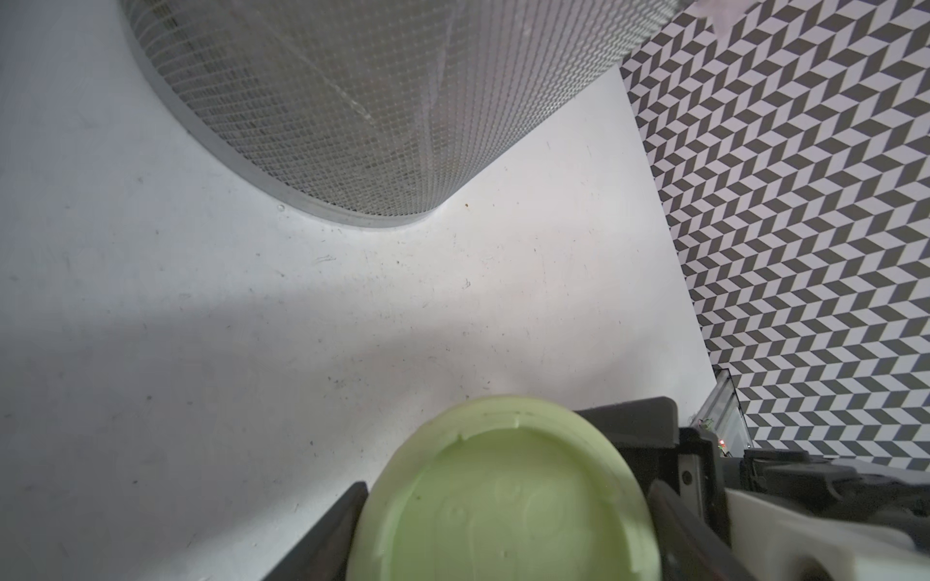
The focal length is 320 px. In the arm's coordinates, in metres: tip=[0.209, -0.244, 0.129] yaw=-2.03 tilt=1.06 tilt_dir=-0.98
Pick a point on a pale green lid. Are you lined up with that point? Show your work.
Pale green lid: at (511, 523)
Going straight down, the gripper lands at: (490, 492)
Error right in the image ≈ -0.003 m
Error up in the image ≈ -0.006 m
Image right, in the arm's axes = (cos(yaw), sin(yaw)) = (cos(-2.03), sin(-2.03)) = (-0.443, -0.896)
Image up, in the arm's axes = (-sin(yaw), cos(yaw)) = (0.896, -0.443)
Move = error right · image right + error up · image up = -0.003 · (-0.443, -0.896) + (-0.006) · (0.896, -0.443) = (-0.004, 0.005) m
Goal = tip + move = (0.209, -0.244) + (-0.004, 0.005) = (0.205, -0.239) m
Distance to move = √((-0.004)² + 0.005²) = 0.006 m
Lined up (within 0.02 m)? 0.006 < 0.02, so yes
